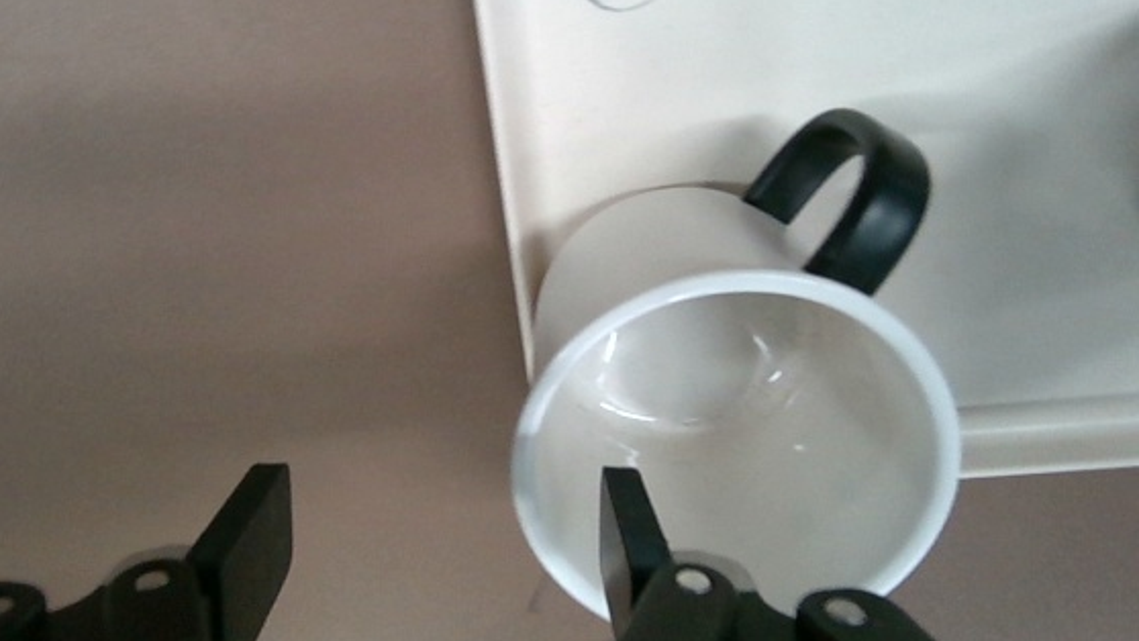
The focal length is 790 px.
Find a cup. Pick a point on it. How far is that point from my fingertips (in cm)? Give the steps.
Where the fingertips would meet: pixel (442, 527), depth ~ 16.4 cm
Cup: pixel (719, 362), depth ~ 24.7 cm
Ahead = object depth - fingertip depth = 24.7 - 16.4 = 8.3 cm
Right of the fingertips ~ 8.1 cm
Down from the fingertips ~ -2.0 cm
Total distance = sqrt(ahead**2 + right**2 + down**2) = sqrt(8.3**2 + 8.1**2 + (-2.0)**2) = 11.8 cm
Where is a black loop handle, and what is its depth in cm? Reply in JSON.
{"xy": [878, 225], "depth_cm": 16.2}
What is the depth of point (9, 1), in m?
0.239
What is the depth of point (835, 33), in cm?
22.2
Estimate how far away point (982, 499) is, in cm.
26.7
